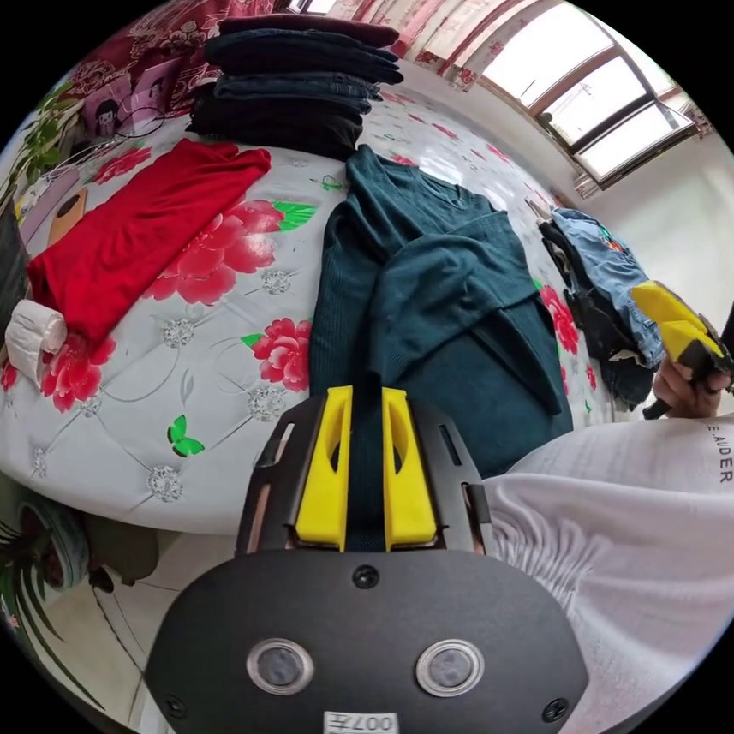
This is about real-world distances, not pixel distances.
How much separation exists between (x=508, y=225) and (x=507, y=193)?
1.466 feet

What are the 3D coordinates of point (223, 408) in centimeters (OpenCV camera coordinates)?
(-13.6, 3.7, 20.3)

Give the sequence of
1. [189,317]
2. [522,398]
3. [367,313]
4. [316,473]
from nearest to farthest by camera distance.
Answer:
[316,473]
[189,317]
[367,313]
[522,398]

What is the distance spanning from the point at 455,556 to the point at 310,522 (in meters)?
0.041

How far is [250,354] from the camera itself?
0.759ft

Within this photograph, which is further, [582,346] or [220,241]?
[582,346]

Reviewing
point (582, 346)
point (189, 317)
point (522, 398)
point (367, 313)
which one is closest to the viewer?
point (189, 317)

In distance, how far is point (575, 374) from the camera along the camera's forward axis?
487 mm

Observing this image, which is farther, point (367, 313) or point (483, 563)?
point (367, 313)

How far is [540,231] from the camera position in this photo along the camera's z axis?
2.398 ft

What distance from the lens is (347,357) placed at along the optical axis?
0.262 m

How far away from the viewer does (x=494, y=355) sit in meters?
0.362

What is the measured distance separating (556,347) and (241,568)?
25.06 inches

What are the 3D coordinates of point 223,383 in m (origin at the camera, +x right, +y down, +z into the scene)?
(-0.141, 0.013, 0.211)

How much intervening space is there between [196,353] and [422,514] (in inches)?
9.81

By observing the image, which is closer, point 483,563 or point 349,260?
point 483,563

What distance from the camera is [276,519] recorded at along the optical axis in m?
0.059

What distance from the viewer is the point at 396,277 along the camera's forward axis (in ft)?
1.029

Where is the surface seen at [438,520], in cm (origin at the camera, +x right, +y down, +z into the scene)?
(2.1, 4.5, 6.0)

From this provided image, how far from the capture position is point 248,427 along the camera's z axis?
0.205 m

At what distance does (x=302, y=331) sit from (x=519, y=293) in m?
0.445

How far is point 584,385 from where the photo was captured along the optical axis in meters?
0.497

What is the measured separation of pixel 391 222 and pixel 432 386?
268 mm
